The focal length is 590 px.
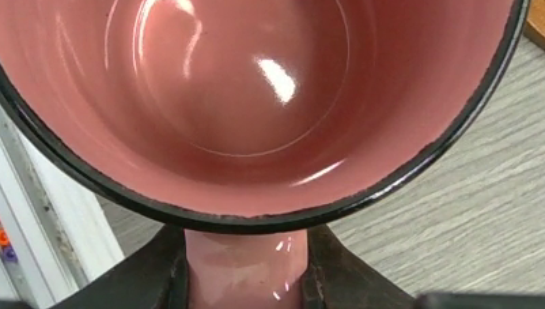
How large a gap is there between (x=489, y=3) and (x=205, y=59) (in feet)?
0.21

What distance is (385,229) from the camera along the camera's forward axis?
0.24 meters

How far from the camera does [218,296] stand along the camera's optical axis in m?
0.09

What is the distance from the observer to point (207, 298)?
8.8cm

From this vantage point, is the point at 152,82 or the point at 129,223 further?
the point at 129,223

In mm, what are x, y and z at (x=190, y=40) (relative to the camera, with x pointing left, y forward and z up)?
(19, 132, 26)

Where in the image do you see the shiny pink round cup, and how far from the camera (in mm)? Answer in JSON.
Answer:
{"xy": [238, 15], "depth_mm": 132}

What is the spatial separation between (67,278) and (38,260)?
15 mm

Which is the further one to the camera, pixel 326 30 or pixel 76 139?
pixel 326 30

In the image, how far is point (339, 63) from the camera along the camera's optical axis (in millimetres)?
134

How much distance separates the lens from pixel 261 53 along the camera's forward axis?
13.3cm

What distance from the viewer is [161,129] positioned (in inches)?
5.04

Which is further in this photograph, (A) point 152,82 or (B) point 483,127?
(B) point 483,127

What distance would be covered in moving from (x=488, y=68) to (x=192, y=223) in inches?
1.83

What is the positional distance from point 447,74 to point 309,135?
4.4 centimetres

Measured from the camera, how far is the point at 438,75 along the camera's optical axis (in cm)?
9.9

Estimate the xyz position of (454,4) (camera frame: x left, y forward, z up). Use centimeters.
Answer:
(-3.1, 9.9, 2.5)

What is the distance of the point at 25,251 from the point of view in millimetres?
257
